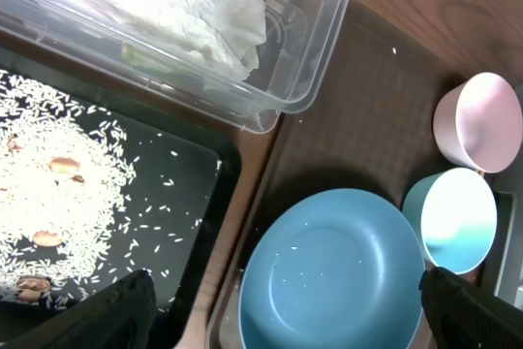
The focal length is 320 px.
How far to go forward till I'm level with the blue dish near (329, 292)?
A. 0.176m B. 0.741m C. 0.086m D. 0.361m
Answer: A.
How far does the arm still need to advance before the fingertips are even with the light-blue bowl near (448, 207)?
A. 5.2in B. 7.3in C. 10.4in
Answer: C.
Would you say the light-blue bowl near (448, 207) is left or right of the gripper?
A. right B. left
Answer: A.
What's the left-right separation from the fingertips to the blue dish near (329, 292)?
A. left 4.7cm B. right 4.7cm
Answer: B.
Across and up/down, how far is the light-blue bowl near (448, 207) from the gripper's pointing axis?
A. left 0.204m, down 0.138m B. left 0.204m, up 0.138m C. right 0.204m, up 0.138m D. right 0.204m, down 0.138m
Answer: D.
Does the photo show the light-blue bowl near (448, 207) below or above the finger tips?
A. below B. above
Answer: B.
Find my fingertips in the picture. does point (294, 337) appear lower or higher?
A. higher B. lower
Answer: B.
